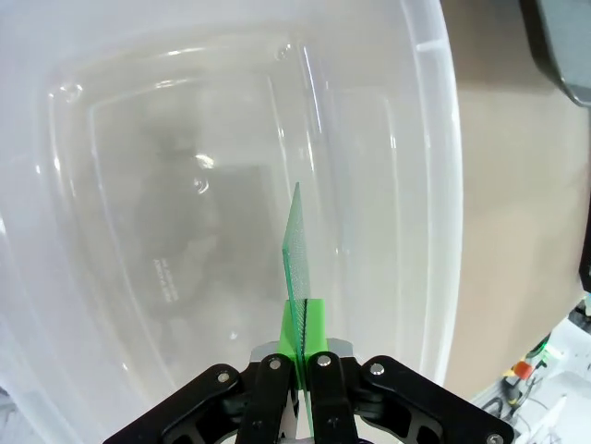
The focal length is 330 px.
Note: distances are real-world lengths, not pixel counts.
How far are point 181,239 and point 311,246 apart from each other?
90 millimetres

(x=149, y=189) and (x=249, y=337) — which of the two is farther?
(x=249, y=337)

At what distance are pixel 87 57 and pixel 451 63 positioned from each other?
7.61 inches

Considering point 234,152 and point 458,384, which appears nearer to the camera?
point 234,152

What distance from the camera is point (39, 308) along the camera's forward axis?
17.6 centimetres

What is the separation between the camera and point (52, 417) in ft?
0.638

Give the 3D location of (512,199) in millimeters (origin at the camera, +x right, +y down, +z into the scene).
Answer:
(240, -31, 317)

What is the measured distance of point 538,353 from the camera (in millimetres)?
699

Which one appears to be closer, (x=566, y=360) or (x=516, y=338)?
(x=516, y=338)

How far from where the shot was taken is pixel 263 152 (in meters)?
0.207

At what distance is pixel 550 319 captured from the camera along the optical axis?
0.454 metres

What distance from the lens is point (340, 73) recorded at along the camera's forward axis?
18.2cm

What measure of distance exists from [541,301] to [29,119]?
0.631 meters

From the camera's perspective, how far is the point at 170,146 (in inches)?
7.31

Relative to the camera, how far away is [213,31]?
0.175 m

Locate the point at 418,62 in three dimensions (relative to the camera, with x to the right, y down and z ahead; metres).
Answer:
(0.055, -0.073, 0.130)

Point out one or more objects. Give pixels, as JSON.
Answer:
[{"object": "clear box", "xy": [434, 138]}, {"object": "PCB", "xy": [297, 245]}]

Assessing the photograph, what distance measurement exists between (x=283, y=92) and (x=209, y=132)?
54mm
